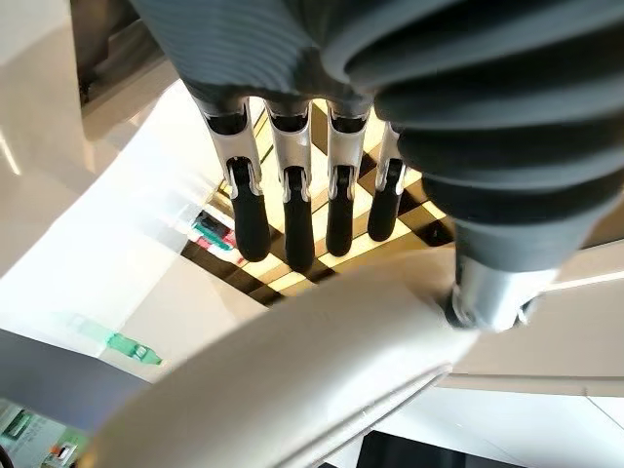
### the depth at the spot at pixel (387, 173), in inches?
Approximately 6.0 in.

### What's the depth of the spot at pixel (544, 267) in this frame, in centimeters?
Roughly 6.9 cm from the viewpoint.

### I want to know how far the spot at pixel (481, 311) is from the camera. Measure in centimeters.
It's roughly 8.9 cm from the lens.

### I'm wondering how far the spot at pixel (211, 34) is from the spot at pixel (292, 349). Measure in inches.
That's roughly 3.4 in.

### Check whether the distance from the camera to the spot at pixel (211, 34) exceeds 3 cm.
yes

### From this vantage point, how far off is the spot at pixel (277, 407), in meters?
Close to 0.095 m.

